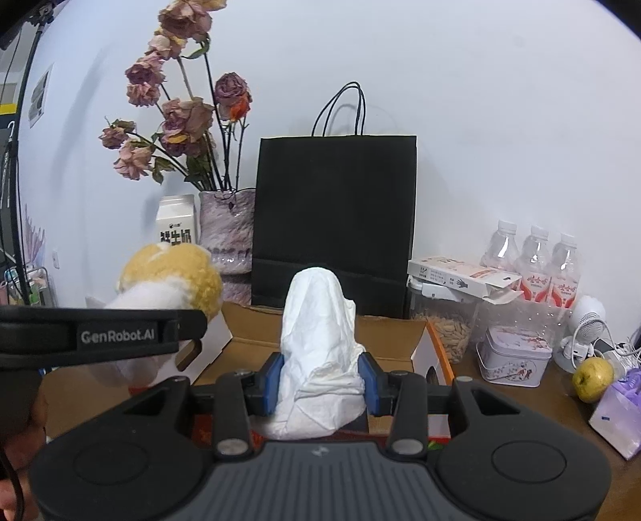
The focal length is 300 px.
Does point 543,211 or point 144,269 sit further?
point 543,211

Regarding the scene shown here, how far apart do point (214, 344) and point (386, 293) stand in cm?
26.0

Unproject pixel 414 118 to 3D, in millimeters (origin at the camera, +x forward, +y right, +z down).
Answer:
(425, 156, -288)

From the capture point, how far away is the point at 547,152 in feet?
1.160

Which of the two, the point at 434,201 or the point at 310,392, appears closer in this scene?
the point at 310,392

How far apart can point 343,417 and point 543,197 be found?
49.9 centimetres

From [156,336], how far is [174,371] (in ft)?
0.826

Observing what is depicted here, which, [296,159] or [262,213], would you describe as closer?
[296,159]

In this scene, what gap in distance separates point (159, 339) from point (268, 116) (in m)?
0.539

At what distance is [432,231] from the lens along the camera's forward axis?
47.5 centimetres

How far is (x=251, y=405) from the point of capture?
0.092 m

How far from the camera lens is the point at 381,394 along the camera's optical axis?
0.097m

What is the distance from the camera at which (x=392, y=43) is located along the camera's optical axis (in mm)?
386

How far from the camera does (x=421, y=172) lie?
0.452 metres

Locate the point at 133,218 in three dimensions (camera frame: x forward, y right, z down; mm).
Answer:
(730, -548, -206)

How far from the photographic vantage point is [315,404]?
0.361ft

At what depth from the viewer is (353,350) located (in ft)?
0.463
